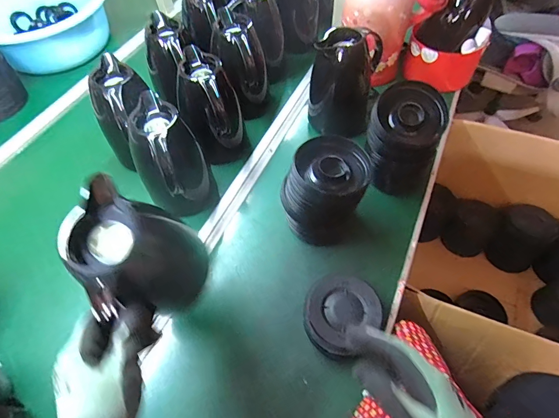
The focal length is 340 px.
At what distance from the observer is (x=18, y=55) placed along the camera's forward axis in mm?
907

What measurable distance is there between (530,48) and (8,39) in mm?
1614

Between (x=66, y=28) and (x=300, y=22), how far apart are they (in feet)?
2.109

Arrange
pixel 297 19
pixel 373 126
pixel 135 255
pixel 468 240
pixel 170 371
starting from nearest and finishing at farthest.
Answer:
pixel 135 255 → pixel 170 371 → pixel 373 126 → pixel 297 19 → pixel 468 240

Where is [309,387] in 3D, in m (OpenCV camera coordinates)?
(0.044, 0.263, 0.503)

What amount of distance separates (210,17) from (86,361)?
2.388 ft

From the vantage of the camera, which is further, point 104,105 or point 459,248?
point 459,248

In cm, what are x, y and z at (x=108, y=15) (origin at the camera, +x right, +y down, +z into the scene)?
(-52.1, -59.0, 104.1)

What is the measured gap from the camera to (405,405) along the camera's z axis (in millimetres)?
297

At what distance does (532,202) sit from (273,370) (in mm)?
881

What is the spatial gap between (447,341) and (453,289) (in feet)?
1.574

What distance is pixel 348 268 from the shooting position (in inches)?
23.03

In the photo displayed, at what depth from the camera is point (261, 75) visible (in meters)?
0.791

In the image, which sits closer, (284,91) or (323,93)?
(323,93)

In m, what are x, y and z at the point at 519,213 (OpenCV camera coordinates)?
(0.650, 0.012, 0.926)

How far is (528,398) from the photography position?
0.442 metres

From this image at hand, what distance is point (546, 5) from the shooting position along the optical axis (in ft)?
3.794

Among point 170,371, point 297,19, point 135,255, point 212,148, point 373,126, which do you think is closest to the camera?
point 135,255

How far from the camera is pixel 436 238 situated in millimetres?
1062

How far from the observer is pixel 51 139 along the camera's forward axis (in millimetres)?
835

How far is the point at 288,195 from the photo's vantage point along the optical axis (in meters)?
0.554

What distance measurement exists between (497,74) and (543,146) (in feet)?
2.173
